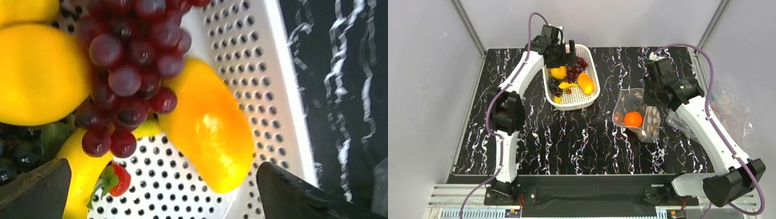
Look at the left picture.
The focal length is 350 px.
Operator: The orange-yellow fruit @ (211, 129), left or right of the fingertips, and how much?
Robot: That's 3.4 centimetres to the right.
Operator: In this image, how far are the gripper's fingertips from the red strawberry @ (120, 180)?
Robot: About 13.9 centimetres.
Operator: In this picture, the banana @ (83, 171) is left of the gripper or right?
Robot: Left, I think.
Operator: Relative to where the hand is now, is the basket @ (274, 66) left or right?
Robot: Right, no doubt.
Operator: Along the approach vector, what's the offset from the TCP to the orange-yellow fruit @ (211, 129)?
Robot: Looks like 8.3 centimetres.
